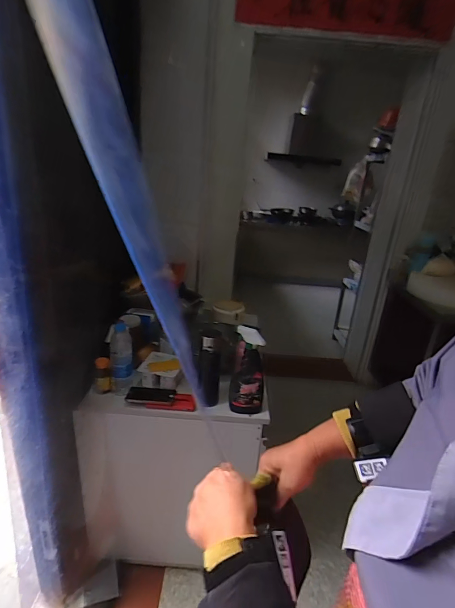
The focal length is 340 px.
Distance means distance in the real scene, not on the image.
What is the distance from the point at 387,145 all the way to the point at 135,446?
2429mm

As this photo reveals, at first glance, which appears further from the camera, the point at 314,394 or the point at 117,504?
the point at 314,394

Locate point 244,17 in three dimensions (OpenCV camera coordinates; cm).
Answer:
(8.3, -142.3, 170.1)

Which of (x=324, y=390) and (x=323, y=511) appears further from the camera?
(x=324, y=390)

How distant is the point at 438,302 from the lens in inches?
72.96

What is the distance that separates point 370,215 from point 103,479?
2.493 metres

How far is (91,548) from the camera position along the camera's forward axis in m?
1.090

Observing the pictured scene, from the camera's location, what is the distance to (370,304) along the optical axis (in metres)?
2.360

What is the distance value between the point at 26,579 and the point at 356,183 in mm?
2939

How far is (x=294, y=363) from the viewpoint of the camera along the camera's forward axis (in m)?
2.570

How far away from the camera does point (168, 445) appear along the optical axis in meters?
1.048

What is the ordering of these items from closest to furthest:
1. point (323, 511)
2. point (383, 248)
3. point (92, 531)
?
point (92, 531) → point (323, 511) → point (383, 248)

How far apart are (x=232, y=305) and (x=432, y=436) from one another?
1.100 meters

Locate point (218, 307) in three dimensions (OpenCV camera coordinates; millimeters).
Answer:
(-37, 15, 1366)

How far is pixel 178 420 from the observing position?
39.36 inches

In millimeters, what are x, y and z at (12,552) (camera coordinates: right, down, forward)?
(-769, 886, 1219)

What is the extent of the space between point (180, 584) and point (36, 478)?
2.316ft

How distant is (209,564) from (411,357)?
7.434 feet

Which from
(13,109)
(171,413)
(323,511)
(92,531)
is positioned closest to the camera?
(13,109)

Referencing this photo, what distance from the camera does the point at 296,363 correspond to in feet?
8.470

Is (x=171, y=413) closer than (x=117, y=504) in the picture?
Yes

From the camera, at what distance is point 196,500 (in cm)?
42.6

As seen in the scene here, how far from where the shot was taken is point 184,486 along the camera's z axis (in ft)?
3.601
